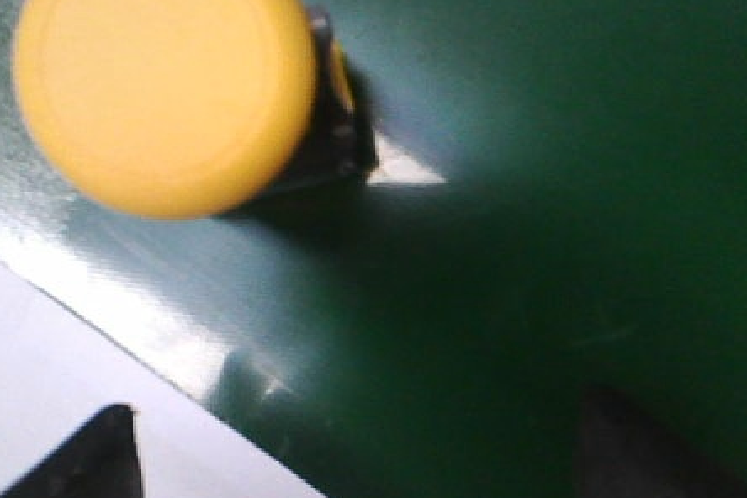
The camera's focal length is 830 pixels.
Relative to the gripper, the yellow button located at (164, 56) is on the left.
